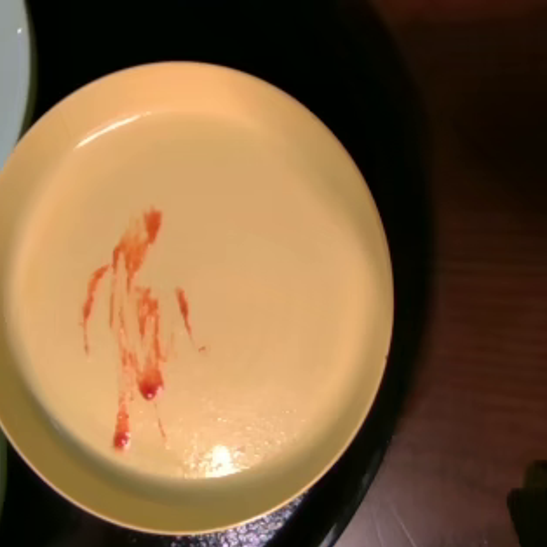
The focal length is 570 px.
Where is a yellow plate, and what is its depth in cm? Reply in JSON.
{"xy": [182, 276], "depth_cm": 23.1}
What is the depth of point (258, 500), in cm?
21.2
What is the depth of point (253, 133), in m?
0.218
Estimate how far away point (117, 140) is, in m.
0.237
